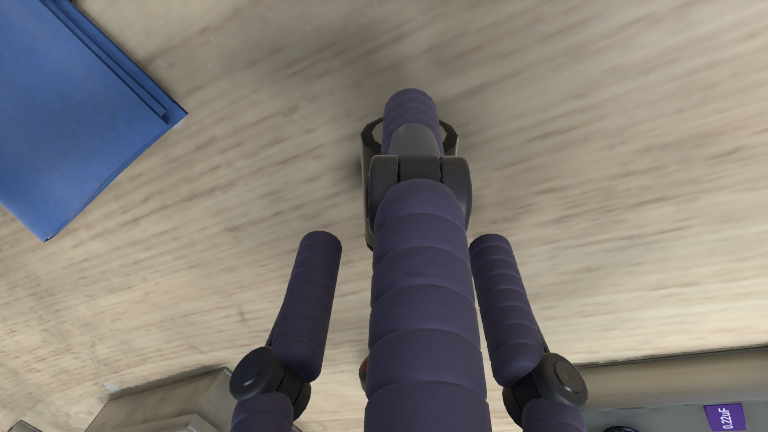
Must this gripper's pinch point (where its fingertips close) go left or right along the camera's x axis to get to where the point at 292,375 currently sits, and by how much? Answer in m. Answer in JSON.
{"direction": "left", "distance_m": 0.029}

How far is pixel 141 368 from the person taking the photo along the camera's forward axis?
1.034 ft

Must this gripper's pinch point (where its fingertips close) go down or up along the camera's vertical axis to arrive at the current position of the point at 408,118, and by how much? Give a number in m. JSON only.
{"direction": "up", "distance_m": 0.026}

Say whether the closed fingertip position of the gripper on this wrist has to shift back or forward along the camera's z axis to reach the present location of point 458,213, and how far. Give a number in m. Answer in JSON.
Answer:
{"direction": "back", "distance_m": 0.065}

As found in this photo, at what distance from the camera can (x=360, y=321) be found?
22.6 centimetres

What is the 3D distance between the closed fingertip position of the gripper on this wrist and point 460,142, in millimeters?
42

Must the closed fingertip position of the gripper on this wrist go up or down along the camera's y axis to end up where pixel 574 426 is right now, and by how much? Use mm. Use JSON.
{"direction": "down", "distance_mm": 41}

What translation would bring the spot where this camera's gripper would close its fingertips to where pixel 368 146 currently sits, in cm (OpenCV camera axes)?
(-1.1, -2.5, 0.3)

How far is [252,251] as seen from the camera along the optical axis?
0.700 feet

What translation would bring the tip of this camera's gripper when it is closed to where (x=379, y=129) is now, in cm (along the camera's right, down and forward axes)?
(-0.8, -3.1, 1.1)

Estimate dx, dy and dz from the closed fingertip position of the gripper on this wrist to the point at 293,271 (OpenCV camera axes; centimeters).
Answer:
(-3.3, 1.2, 0.3)

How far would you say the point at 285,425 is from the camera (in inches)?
3.99

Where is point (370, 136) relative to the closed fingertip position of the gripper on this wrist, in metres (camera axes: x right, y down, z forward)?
(-0.011, -0.028, 0.007)

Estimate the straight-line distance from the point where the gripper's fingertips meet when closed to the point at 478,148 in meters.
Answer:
0.044

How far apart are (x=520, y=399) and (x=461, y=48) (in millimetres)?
98

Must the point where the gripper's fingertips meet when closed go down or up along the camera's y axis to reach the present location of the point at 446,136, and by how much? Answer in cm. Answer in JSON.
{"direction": "up", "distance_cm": 2.8}

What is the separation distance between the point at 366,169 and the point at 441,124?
2.8 centimetres

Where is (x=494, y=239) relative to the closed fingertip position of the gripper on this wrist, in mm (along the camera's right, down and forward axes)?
(28, 3, 11)

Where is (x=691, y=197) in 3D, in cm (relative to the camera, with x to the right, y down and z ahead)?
(9.9, -0.6, 14.7)
